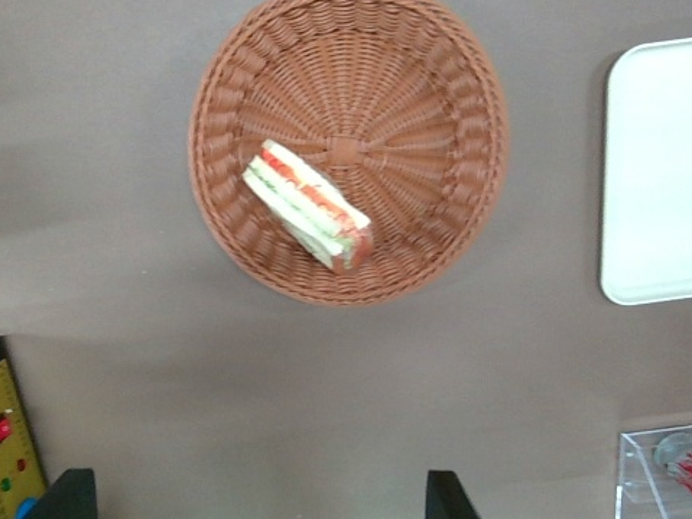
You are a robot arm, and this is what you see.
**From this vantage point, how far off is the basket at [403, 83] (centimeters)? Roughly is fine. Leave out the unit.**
56

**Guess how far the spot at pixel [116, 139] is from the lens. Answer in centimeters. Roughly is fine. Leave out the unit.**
55

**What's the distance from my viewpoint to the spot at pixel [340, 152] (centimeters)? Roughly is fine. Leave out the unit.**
57

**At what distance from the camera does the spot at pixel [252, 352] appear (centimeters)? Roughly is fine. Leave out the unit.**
62

